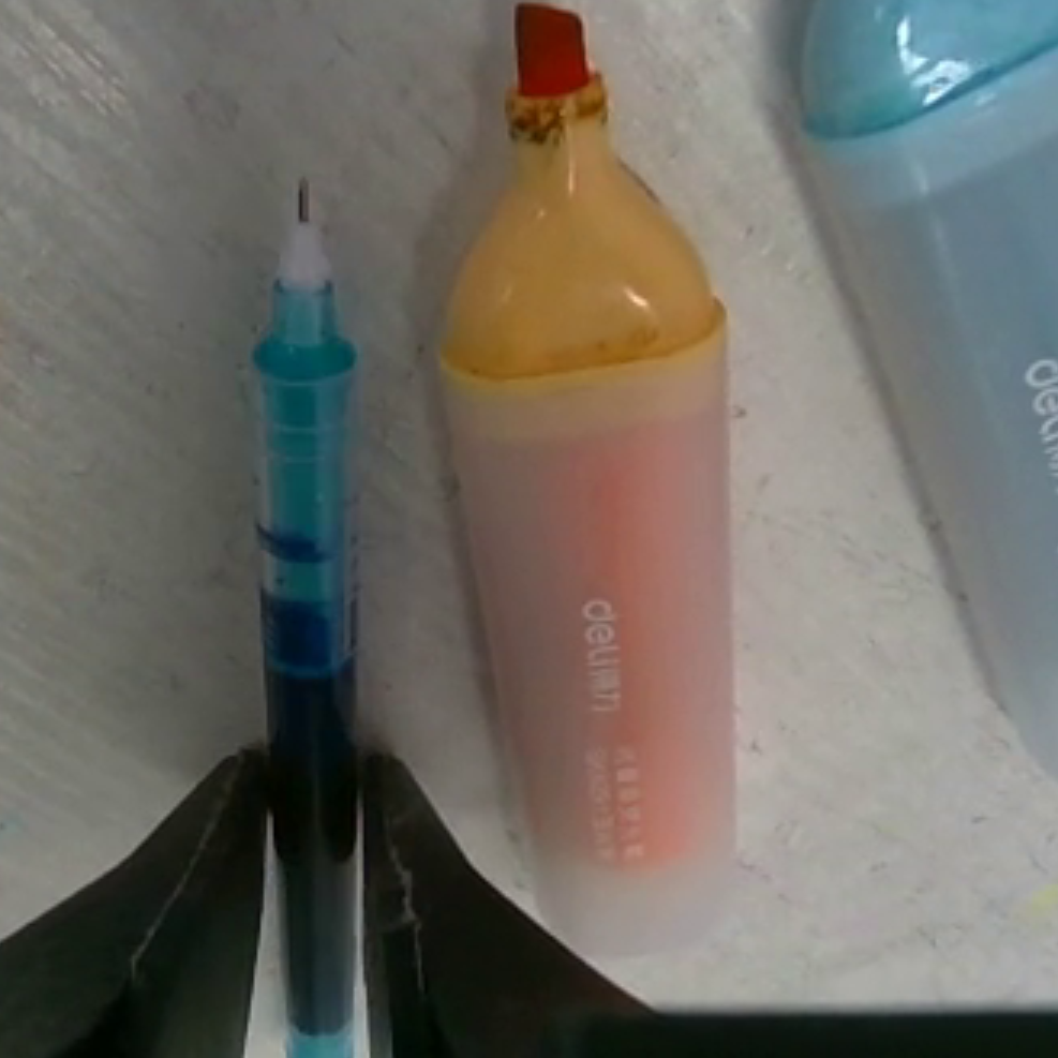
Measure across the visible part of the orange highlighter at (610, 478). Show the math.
Actual size: about 2.3 cm
Edges: (460, 481), (724, 476)
Apparent size = sqrt((724 - 460)^2 + (481 - 476)^2) = 264 px
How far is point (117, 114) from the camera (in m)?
0.101
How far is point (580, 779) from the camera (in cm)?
13.0
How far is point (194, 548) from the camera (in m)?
0.128
